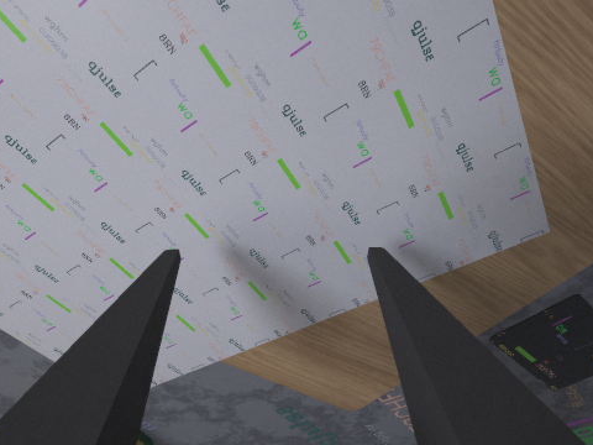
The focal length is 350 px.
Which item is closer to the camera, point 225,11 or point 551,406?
point 225,11

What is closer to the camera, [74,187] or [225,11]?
[225,11]

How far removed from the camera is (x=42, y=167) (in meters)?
0.15

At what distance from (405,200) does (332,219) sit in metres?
0.03

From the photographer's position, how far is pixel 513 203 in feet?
0.55

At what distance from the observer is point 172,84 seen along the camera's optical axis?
0.13 metres

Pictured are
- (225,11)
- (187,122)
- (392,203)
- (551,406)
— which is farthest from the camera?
(551,406)

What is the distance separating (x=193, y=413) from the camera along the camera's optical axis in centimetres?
27.1

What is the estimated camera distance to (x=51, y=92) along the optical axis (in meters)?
0.13

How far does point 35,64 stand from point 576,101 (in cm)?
20.4

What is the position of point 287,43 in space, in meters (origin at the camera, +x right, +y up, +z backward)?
(-0.004, 0.063, -0.124)

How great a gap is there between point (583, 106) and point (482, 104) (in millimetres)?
39

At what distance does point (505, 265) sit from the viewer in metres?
0.19

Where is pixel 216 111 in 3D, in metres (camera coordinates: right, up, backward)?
(-0.032, 0.044, -0.136)

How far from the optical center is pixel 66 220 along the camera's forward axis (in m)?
0.16

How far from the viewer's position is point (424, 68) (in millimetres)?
132

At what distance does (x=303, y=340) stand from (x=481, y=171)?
0.14 m

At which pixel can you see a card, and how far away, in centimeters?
(565, 344), 23.1 centimeters
